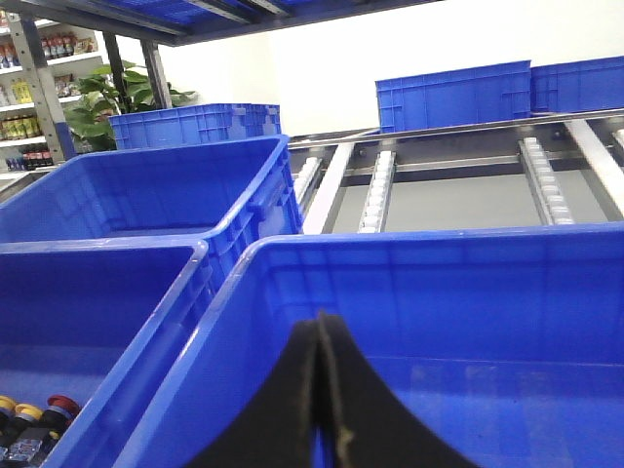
From the viewpoint of this photo, the box near (x=410, y=263) is 46.8 centimeters away.
Measured point to point, the box near (x=410, y=263) and the point at (x=285, y=146) are 36.1 centimeters apart.
The depth of the point at (x=430, y=385) is 50.1 centimeters.
Seen from the camera, the point at (x=31, y=383) lies at a depth of 61.5 centimeters.
Between the point at (x=355, y=142) and the point at (x=372, y=411), the more distant from the lens is the point at (x=355, y=142).
